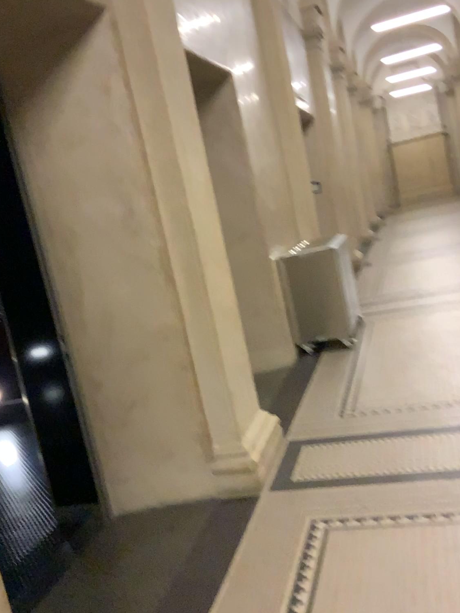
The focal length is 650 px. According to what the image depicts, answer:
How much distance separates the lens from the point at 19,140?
3.41 meters

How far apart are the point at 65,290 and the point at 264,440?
1.47 m

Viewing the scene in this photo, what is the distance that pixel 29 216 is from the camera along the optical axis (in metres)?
3.48

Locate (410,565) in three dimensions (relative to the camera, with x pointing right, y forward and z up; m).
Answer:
(0.74, 2.71, -1.06)

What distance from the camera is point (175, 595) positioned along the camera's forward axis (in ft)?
9.28

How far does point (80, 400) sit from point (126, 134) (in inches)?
59.1

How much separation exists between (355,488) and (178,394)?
108cm

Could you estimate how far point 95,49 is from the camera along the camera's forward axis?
336cm

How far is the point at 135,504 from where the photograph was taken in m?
3.75

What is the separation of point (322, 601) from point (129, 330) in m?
1.71

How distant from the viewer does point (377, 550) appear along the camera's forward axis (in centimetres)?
287

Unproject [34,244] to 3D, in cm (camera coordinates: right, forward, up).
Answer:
(-107, 350, 34)

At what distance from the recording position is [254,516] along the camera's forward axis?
3397 millimetres

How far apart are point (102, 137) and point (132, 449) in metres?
1.75

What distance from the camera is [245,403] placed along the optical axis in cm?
389

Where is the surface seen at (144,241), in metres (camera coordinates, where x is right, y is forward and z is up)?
(-0.47, 3.52, 0.36)

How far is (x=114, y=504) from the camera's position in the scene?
3.76 m
